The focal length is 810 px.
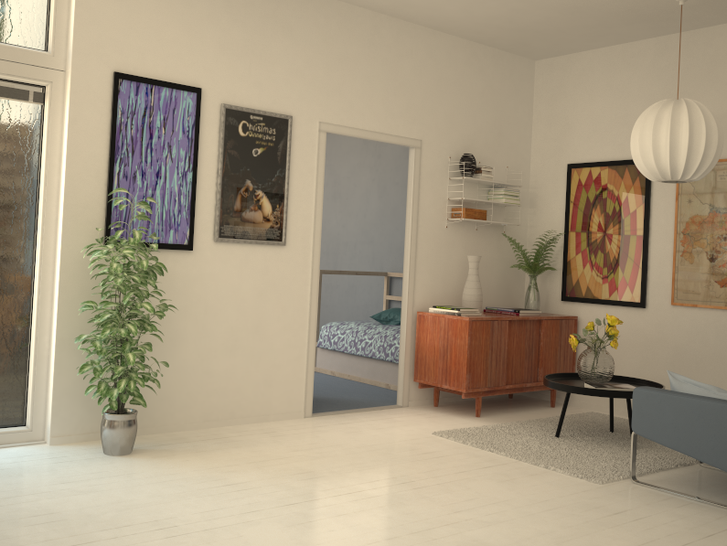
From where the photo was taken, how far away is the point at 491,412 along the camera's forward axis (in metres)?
6.13

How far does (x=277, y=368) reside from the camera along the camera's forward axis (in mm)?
5442

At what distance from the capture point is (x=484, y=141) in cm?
659

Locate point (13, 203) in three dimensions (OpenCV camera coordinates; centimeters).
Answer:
(-190, -38, 447)

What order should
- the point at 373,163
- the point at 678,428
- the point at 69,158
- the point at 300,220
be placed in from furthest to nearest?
the point at 373,163, the point at 300,220, the point at 69,158, the point at 678,428

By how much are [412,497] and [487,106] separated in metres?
3.75

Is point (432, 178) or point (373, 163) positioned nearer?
point (432, 178)

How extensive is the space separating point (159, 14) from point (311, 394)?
2.65 meters

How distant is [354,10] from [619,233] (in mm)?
2634

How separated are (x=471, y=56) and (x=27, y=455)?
431cm

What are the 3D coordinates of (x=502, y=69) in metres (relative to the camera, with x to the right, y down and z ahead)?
(1.16, -1.70, 6.69)

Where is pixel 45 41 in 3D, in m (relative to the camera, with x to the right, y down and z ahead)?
(-1.77, -1.29, 4.53)

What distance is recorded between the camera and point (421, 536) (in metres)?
3.31

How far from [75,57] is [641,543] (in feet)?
12.4

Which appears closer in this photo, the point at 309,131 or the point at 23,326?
the point at 23,326

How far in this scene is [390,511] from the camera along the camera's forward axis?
11.9ft

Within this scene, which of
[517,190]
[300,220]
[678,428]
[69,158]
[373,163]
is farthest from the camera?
[373,163]

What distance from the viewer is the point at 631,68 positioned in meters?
6.20

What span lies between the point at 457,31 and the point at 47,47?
3055 mm

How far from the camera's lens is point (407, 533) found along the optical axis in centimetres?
334

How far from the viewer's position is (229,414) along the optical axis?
523cm

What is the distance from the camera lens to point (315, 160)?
18.2 feet

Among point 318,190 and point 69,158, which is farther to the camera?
point 318,190
